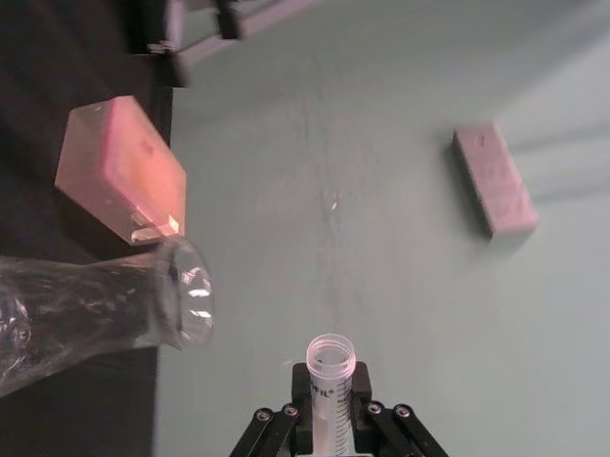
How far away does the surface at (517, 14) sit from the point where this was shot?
40.5 inches
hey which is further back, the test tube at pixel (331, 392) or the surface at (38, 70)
the surface at (38, 70)
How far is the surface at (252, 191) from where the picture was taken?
36.0 inches
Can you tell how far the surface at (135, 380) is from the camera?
14.6 inches
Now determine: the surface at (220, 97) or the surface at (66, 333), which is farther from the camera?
the surface at (220, 97)
